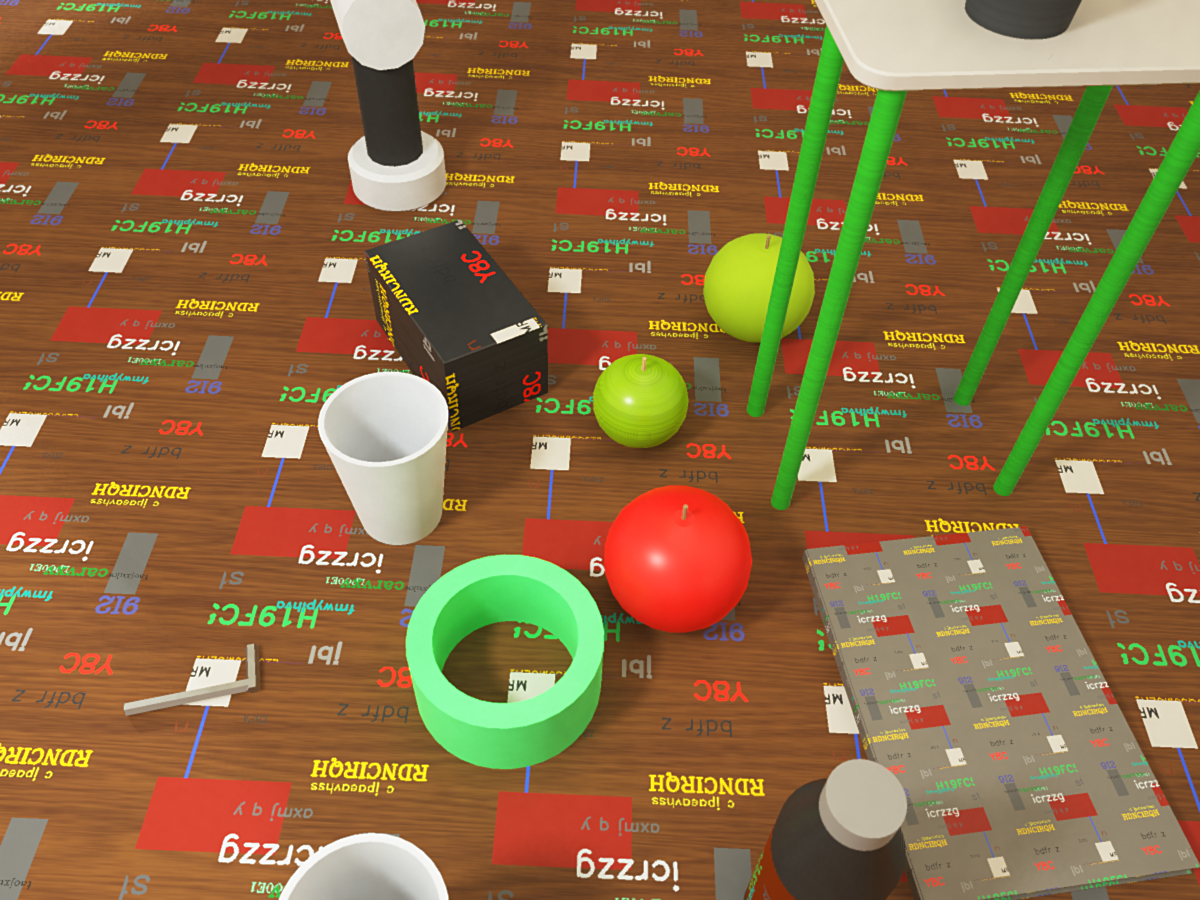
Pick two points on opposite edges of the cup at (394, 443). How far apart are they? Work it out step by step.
Actual size ≈ 10.0 cm
Edge pixels: (362, 376), (434, 527)
Size in the image = √((434 - 362)² + (527 - 376)²) = 167 px
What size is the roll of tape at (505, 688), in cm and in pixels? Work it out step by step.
Actual size ≈ 11.2 cm
Edge pixels: (505, 555), (505, 768)
Size in the image = 768 - 555 = 213 px
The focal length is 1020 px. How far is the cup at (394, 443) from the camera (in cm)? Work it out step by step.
Distance = focal length × actual size / size in the image = 1020 × 10.0 / 167 = 61.1 cm
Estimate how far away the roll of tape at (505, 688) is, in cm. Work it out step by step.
Distance = focal length × actual size / size in the image = 1020 × 11.2 / 213 = 53.6 cm
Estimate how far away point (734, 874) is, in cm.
50.2
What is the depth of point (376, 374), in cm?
59.4
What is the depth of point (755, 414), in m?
0.700
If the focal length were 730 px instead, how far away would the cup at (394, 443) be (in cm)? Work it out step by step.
Distance = focal length × actual size / size in the image = 730 × 10.0 / 167 = 43.7 cm
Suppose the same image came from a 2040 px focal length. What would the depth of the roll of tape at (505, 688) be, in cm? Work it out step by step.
Distance = focal length × actual size / size in the image = 2040 × 11.2 / 213 = 107.3 cm
